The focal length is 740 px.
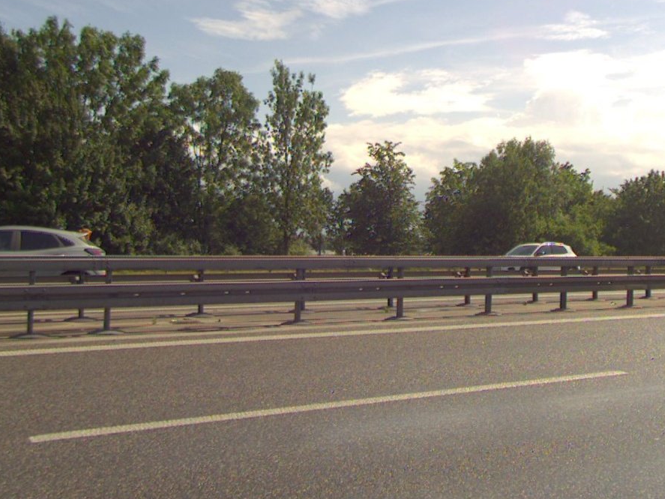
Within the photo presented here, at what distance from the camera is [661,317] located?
12.8m

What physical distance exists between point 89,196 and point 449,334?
28562 mm

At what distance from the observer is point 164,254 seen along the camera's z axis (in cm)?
1265

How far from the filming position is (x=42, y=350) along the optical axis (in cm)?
844

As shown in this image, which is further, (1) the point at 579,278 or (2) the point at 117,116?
(2) the point at 117,116

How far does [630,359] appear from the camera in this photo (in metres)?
8.52

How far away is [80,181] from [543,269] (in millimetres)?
21377

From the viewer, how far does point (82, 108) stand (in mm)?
32829

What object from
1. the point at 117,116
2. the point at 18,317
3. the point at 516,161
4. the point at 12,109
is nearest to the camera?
the point at 18,317

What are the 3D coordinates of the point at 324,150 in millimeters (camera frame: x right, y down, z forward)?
(-464, -5242, 40572)

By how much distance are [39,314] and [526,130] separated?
46945 millimetres

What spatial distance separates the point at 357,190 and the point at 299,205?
1703 cm

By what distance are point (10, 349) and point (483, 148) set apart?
4200 cm

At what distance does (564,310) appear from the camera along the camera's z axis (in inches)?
525

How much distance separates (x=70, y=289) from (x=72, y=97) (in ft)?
84.8

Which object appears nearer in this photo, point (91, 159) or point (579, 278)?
point (579, 278)

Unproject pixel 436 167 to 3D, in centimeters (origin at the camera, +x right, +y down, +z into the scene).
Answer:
(868, -657, 6127)

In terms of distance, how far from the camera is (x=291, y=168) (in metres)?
42.1

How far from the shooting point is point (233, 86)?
3955 centimetres

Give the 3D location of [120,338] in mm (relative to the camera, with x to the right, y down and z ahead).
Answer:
(-2725, 1088, 9611)

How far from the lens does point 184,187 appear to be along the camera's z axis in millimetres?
40068

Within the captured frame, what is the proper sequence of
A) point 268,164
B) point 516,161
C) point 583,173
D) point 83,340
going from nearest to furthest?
point 83,340 < point 268,164 < point 516,161 < point 583,173

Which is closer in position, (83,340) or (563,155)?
(83,340)
